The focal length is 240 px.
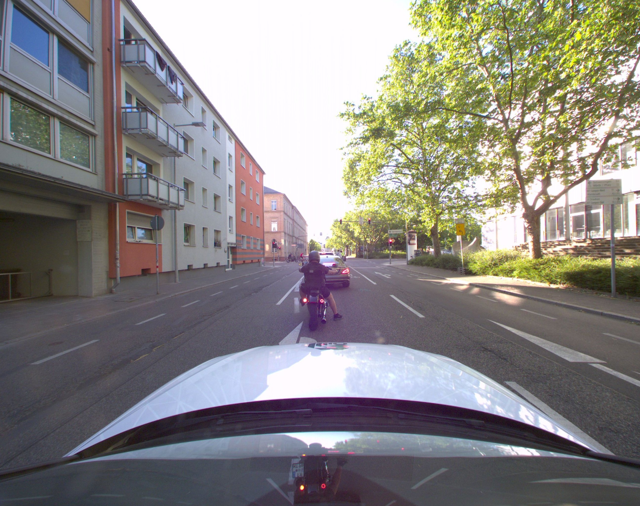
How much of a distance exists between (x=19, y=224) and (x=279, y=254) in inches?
1557

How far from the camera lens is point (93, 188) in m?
8.03

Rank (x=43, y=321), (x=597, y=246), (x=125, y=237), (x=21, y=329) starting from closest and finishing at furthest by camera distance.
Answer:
(x=21, y=329) < (x=43, y=321) < (x=125, y=237) < (x=597, y=246)

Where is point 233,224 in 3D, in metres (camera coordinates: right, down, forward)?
(-8.29, -2.41, 21.77)

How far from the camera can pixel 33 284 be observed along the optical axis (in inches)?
358

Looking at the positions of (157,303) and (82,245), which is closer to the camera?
(157,303)

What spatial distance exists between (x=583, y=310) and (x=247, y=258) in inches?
940

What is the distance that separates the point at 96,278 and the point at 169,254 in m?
3.97

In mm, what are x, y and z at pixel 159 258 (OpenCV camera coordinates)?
(-8312, 331, 12085)

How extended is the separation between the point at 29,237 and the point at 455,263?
21434 mm

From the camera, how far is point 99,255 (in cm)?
913

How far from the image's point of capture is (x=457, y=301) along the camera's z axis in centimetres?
744

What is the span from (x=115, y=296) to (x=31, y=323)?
3.51 meters

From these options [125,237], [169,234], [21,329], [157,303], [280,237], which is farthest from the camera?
[280,237]

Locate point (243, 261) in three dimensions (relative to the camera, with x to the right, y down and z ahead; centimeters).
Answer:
(-817, 95, 2412)

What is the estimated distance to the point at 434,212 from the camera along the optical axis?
20783mm

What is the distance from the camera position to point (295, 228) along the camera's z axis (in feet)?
211

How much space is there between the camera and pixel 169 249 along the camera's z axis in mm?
12881

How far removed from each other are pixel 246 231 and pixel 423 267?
1774 centimetres

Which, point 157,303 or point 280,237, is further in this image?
point 280,237

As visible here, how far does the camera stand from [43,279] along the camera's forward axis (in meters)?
9.07

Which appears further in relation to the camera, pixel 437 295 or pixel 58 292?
pixel 58 292

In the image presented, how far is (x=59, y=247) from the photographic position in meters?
9.05
